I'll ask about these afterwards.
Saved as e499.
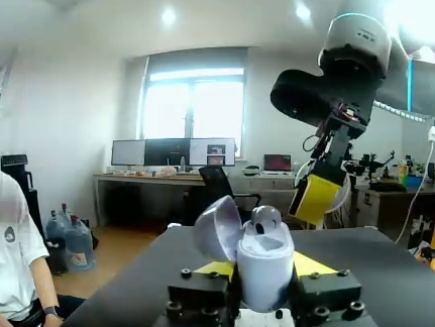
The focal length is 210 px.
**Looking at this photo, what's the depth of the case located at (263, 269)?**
From the lens, the case located at (263, 269) is about 0.08 m away.

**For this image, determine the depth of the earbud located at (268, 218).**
The camera sees the earbud located at (268, 218) at a depth of 0.10 m.

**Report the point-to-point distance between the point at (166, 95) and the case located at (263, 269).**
The case located at (263, 269) lies at a distance from the point at (166, 95) of about 3.35 m.

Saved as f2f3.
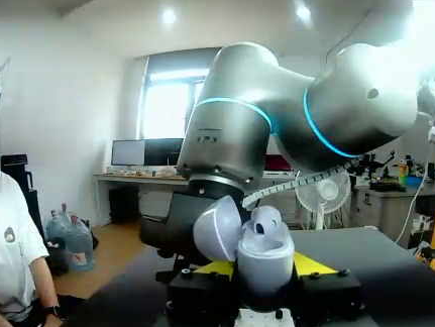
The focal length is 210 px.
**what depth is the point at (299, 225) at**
Seen from the camera, the point at (299, 225) lies at a depth of 2.53 m.

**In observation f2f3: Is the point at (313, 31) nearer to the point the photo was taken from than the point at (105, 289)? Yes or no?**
No.

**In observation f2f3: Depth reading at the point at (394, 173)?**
The camera's distance to the point at (394, 173) comes out to 2.04 m.

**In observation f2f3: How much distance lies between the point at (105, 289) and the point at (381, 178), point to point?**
Between the point at (105, 289) and the point at (381, 178), the distance is 2.49 m.

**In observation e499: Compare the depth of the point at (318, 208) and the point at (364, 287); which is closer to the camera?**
Weighing the point at (318, 208) against the point at (364, 287) for camera distance, the nearer is the point at (318, 208).

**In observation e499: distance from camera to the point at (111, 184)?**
The range from the camera to the point at (111, 184) is 2.90 m.

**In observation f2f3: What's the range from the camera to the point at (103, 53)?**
The point at (103, 53) lies at roughly 2.41 m from the camera.

